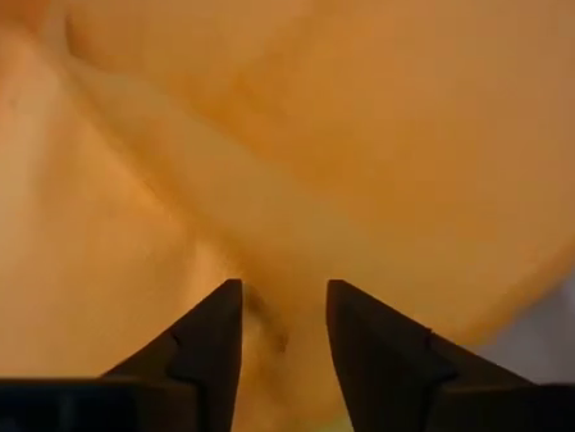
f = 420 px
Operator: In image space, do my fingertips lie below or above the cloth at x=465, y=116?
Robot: below
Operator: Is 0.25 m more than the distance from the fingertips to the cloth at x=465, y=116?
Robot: yes
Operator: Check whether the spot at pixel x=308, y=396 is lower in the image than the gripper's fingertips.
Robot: yes
